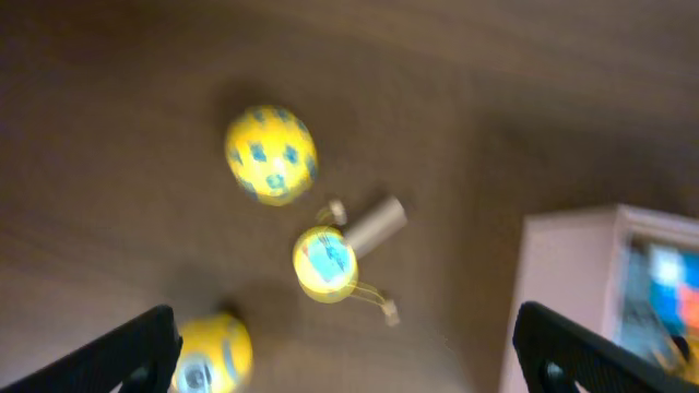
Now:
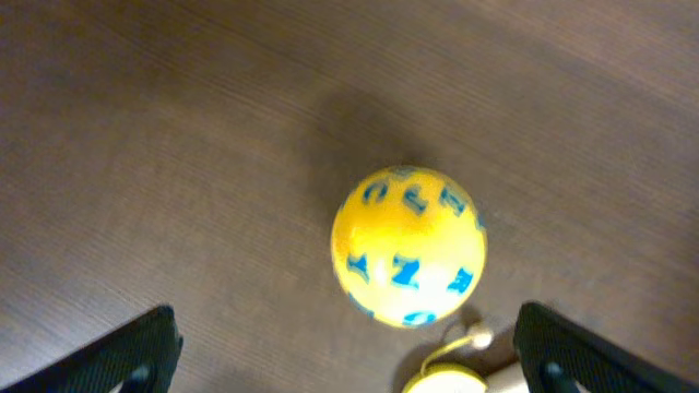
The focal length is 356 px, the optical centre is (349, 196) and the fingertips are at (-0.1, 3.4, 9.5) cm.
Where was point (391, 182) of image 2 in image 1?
[247, 111]
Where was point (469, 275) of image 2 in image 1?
[294, 150]
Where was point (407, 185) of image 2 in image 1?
[256, 111]
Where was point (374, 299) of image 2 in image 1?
[248, 174]
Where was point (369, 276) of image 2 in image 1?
[243, 162]
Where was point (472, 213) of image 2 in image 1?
[295, 122]
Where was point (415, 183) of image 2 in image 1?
[261, 110]
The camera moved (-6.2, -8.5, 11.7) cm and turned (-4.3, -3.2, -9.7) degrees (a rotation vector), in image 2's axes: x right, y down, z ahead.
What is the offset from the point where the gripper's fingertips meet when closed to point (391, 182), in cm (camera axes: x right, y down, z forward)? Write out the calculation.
In image 1: (247, 111)
Lens distortion: small
Corrected for the turn = (247, 111) rotated by (4.3, 3.2, 9.7) degrees = (284, 69)
Disparity in y = 69 - 182 = -113 px
Pixels from centre = 69 - 196 = -127 px
Depth = (focal length * move down - pixels from centre * move ahead) / disparity = (356 * (-8.5) - (-127) * 11.7) / (-113) = (-3026 - (-1485.9)) / (-113) = -1540.1 / (-113) = 13.6 cm
Right of the camera = (x - centre x) * depth / focal length = (391 - 349) * 13.6 / 356 = 1.6 cm
Down from the camera = (y - centre y) * depth / focal length = (182 - 196) * 13.6 / 356 = -0.5 cm
Offset = (right, down, depth) - fingertips = (1.6, -0.5, 13.6) - (-0.1, 3.4, 9.5) = (1.7, -3.9, 4.1) cm
Would the fingertips close on that exact spot? no
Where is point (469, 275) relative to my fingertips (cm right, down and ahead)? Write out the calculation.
In image 1: (294, 150)
Lens distortion: small
Corrected for the turn = (294, 150) rotated by (4.3, 3.2, 9.7) degrees = (324, 116)
Disparity in y = 116 - 275 = -159 px
Pixels from centre = 116 - 196 = -80 px
Depth = (focal length * move down - pixels from centre * move ahead) / disparity = (356 * (-8.5) - (-80) * 11.7) / (-159) = (-3026 - (-936)) / (-159) = -2090 / (-159) = 13.1 cm
Right of the camera = (x - centre x) * depth / focal length = (469 - 349) * 13.1 / 356 = 4.4 cm
Down from the camera = (y - centre y) * depth / focal length = (275 - 196) * 13.1 / 356 = 2.9 cm
Offset = (right, down, depth) - fingertips = (4.4, 2.9, 13.1) - (-0.1, 3.4, 9.5) = (4.5, -0.5, 3.6) cm
Would the fingertips close on that exact spot? no
